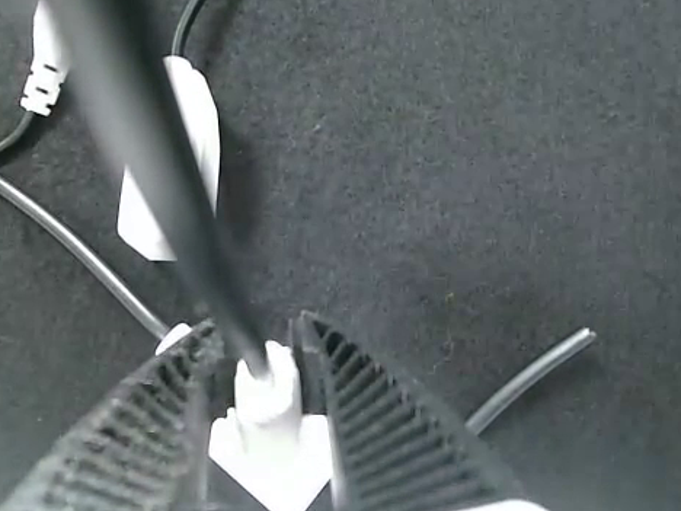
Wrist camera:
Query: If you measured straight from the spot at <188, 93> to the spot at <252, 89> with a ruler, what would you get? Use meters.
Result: It's about 0.030 meters.
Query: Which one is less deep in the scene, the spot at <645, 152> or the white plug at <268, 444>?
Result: Pretty sure it's the white plug at <268, 444>.
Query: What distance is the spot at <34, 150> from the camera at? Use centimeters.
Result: The depth is 19.6 centimeters.
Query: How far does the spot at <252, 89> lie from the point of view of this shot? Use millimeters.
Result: Its depth is about 198 millimeters.
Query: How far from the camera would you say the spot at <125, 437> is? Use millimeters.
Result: I'd estimate 93 millimeters.
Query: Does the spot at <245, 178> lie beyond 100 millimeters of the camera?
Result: Yes
